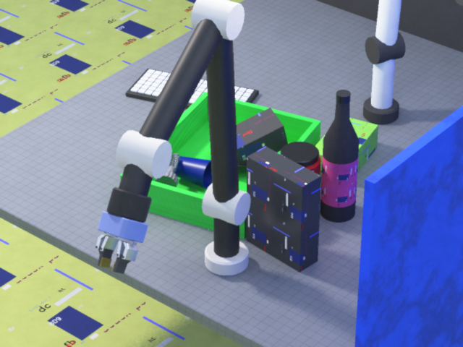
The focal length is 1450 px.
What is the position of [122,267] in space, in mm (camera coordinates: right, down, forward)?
(-191, 164, 2535)

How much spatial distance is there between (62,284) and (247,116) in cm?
101.9

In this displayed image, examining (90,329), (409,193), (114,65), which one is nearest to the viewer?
(409,193)

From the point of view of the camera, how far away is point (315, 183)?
288.4 centimetres

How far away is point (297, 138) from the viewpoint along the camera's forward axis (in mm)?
3365

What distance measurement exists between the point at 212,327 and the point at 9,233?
1629 mm

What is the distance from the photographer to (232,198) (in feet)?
9.445

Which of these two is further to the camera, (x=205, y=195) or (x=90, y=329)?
(x=90, y=329)

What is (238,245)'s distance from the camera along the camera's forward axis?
2.961 meters

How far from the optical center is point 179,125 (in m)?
3.324

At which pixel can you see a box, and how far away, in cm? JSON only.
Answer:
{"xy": [283, 208], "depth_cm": 292.8}

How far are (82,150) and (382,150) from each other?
2.281 feet

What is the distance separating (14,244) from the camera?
4.310 m

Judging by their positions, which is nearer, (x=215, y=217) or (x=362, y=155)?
(x=215, y=217)

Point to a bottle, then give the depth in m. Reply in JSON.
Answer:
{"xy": [340, 164], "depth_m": 3.038}

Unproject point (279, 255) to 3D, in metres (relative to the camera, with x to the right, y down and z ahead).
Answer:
(0.100, 0.170, 3.000)

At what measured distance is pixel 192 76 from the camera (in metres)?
2.587

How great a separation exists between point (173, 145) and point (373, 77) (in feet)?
1.656

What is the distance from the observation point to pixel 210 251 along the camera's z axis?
9.769 feet
